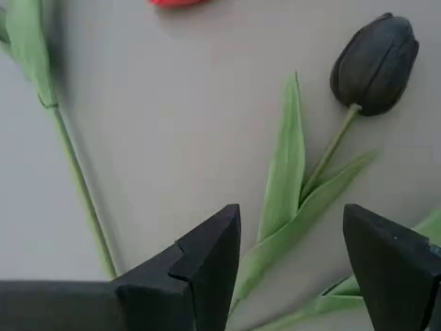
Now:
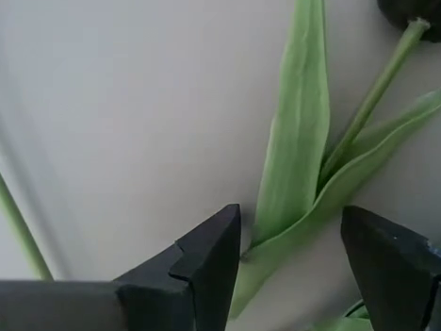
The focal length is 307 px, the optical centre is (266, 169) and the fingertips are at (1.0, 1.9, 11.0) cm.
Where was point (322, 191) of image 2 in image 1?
[302, 205]
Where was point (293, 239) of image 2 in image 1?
[284, 238]
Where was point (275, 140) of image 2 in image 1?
[272, 171]
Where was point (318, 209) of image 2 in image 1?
[300, 218]
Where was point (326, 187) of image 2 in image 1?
[305, 202]
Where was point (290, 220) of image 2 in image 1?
[281, 223]
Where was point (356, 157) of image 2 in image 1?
[323, 184]
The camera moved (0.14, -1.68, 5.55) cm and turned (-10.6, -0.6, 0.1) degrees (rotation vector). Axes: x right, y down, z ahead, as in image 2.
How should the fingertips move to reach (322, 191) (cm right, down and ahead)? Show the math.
In image 1: (302, 205)
Lens distortion: small
Without the rotation = (302, 205) rotated by (10.6, 0.6, -0.1) degrees = (305, 148)
Parallax in y = 148 - 191 = -43 px
Pixels from centre = 148 - 169 = -21 px
Depth = (focal length · move down - pixels from centre · move ahead) / parallax = (307 · (-1.68) - (-21) · 5.55) / (-43) = (-515.76 - (-116.55)) / (-43) = -399.21 / (-43) = 9.3 cm
Right of the camera = (x - centre x) · depth / focal length = (322 - 266) · 9.3 / 307 = 1.7 cm
Down from the camera = (y - centre y) · depth / focal length = (191 - 169) · 9.3 / 307 = 0.7 cm
From the fingertips = (right, down, depth) - fingertips = (1.7, 0.7, 9.3) - (1.0, 1.9, 11.0) = (0.7, -1.2, -1.7) cm
Between the fingers? maybe
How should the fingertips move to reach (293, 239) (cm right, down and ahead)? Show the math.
In image 1: (284, 238)
Lens distortion: small
Without the rotation = (284, 238) rotated by (10.6, 0.6, -0.1) degrees = (287, 180)
Parallax in y = 180 - 239 = -59 px
Pixels from centre = 180 - 169 = 11 px
Depth = (focal length · move down - pixels from centre · move ahead) / parallax = (307 · (-1.68) - 11 · 5.55) / (-59) = (-515.76 - 61.05) / (-59) = -576.81 / (-59) = 9.8 cm
Right of the camera = (x - centre x) · depth / focal length = (293 - 266) · 9.8 / 307 = 0.9 cm
Down from the camera = (y - centre y) · depth / focal length = (239 - 169) · 9.8 / 307 = 2.2 cm
From the fingertips = (right, down, depth) - fingertips = (0.9, 2.2, 9.8) - (1.0, 1.9, 11.0) = (-0.1, 0.3, -1.2) cm
Between the fingers? yes
